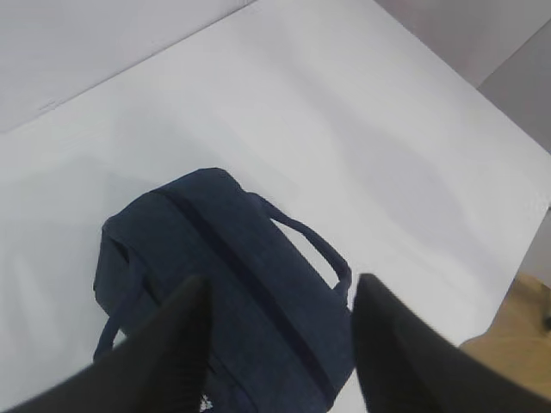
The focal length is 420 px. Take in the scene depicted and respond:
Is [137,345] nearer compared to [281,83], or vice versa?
[137,345]

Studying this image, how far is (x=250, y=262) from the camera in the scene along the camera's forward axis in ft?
0.999

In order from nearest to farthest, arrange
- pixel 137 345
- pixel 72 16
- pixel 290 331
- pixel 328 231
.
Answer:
pixel 137 345 → pixel 290 331 → pixel 72 16 → pixel 328 231

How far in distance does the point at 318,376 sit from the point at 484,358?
356mm

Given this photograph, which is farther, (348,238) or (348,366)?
(348,238)

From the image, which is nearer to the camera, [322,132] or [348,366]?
[348,366]

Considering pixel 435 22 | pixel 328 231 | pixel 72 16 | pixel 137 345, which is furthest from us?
pixel 435 22

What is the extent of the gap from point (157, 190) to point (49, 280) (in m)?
0.203

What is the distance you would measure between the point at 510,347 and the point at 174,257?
50.1cm

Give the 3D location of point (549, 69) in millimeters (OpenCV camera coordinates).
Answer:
(689, -311, 1074)

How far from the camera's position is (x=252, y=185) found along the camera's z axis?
555mm

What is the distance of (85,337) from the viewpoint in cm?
41.8

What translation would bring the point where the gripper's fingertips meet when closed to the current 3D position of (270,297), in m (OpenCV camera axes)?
(-0.006, 0.038, 0.177)

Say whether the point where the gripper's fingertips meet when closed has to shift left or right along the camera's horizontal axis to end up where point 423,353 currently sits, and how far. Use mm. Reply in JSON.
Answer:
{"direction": "right", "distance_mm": 25}

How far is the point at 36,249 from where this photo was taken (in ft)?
1.441

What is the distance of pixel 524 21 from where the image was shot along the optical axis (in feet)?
3.400

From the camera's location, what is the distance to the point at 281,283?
1.025ft

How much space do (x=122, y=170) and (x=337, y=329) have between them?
321 millimetres

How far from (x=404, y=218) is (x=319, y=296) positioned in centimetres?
32.4

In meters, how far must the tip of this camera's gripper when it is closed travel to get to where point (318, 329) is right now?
0.207

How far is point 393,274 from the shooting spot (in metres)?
0.563

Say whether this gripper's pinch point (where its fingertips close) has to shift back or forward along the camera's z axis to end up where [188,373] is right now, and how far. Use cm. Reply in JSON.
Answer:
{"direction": "back", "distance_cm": 3.0}

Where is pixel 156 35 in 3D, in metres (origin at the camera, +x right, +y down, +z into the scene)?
(-0.157, -0.207, 0.563)

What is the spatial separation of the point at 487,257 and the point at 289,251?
0.423m

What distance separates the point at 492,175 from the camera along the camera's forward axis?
711 millimetres

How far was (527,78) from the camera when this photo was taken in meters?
1.120

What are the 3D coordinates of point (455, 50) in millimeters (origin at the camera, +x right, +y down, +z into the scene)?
(497, -395, 1184)
